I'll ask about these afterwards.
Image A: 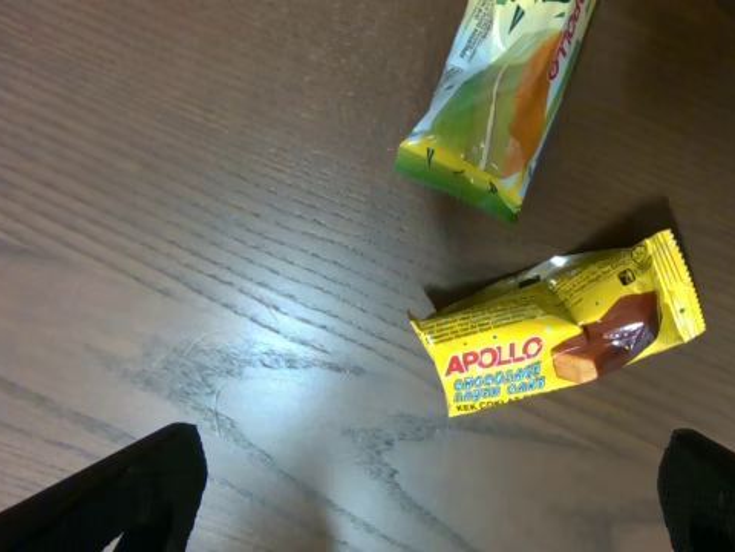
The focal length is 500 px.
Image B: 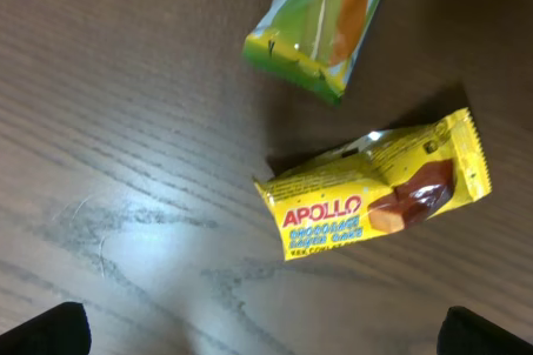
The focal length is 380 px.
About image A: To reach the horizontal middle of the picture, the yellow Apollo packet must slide left.
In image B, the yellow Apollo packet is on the right.
